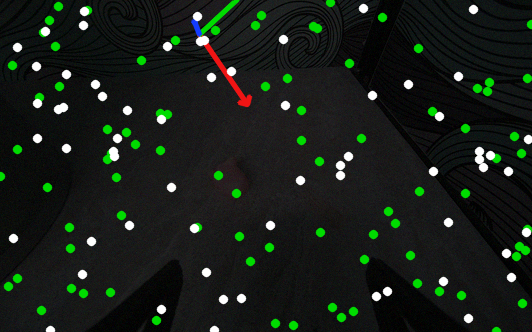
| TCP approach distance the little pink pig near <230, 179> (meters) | 0.10 |
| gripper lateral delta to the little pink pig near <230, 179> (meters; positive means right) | -0.04 |
